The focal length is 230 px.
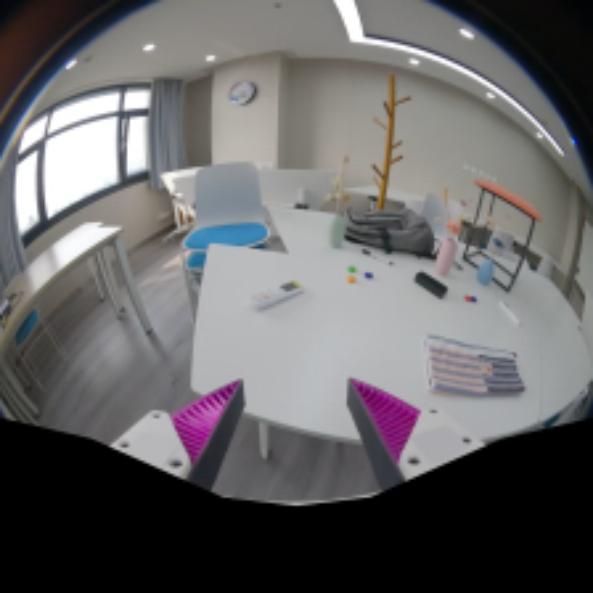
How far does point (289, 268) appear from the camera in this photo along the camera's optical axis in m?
0.797

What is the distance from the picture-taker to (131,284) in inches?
48.82

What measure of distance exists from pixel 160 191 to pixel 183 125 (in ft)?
4.030

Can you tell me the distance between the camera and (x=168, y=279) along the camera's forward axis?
7.006 feet

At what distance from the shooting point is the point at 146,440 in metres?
0.067

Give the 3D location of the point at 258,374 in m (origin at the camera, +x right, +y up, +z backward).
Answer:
(-0.078, -0.159, -0.444)

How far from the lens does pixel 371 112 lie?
2.057 metres

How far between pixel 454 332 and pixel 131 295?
175.1 cm

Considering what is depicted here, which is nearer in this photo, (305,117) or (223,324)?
(223,324)

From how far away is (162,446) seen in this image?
0.067 meters

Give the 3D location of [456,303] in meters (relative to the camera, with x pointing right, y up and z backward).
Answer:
(0.567, -0.026, -0.679)

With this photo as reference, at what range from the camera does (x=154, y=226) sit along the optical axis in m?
2.810

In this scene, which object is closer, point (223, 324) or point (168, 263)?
point (223, 324)

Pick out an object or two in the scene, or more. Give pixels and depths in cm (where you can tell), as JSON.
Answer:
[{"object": "wooden branched stand", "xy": [390, 138], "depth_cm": 114.3}, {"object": "blue chair", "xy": [228, 213], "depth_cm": 131.1}, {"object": "round wall clock", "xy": [242, 91]}]

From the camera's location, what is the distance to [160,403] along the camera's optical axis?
1.096 m

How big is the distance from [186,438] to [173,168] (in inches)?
134.94

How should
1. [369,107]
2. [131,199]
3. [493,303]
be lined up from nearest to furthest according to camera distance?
[493,303] < [369,107] < [131,199]

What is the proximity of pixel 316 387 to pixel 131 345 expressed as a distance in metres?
1.644
